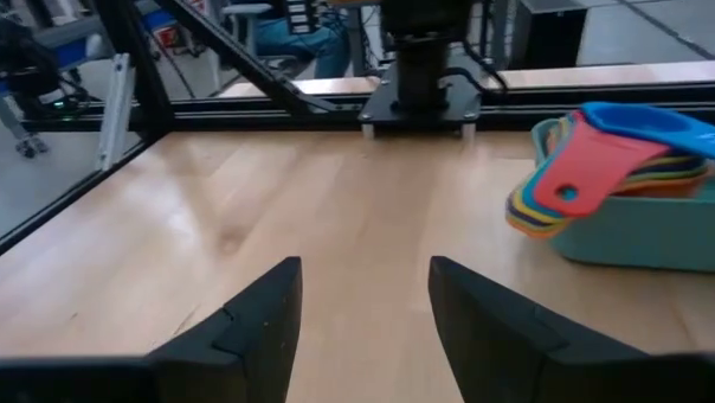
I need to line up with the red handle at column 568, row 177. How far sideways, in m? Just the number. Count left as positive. -0.107
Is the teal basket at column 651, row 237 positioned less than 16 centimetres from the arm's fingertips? No.
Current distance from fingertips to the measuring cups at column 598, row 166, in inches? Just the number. 6.1
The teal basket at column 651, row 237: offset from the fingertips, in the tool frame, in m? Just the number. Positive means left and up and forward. (-0.172, -0.036, 0.104)
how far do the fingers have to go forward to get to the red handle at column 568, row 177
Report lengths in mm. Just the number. 91
